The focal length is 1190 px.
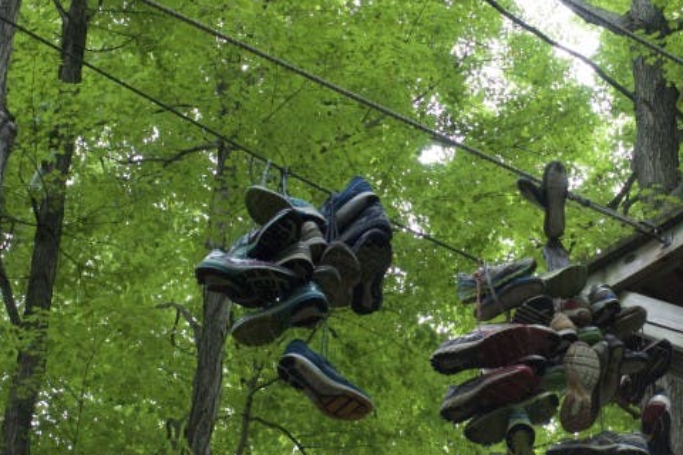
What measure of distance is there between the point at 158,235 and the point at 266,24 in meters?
1.65

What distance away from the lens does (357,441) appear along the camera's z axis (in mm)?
7791

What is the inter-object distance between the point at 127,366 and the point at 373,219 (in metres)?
3.31

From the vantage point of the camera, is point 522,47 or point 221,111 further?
point 522,47

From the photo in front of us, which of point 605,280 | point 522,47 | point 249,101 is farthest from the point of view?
point 522,47

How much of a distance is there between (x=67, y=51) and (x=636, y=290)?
14.9ft

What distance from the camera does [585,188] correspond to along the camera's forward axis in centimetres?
977

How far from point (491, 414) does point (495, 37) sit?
679cm

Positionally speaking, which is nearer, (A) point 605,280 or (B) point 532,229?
(A) point 605,280

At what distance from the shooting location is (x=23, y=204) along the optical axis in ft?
25.8

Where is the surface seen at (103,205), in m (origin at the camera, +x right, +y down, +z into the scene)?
(-1.51, -0.15, 7.85)

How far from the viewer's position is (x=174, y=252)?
8.31 m

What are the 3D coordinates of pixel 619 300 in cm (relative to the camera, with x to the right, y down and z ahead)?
(108, 29, 457)

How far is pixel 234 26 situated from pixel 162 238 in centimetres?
162

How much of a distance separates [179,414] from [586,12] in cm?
387

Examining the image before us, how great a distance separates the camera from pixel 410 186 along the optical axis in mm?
7730

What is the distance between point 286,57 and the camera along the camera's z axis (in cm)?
731

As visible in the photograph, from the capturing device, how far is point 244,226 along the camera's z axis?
7.70 m

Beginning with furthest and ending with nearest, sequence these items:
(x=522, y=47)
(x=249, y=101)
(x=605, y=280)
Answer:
(x=522, y=47)
(x=249, y=101)
(x=605, y=280)

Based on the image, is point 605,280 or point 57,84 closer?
point 605,280

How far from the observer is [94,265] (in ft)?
27.0

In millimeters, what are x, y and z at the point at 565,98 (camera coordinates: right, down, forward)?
(1831, -1054, 9615)

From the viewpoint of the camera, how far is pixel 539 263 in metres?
7.91
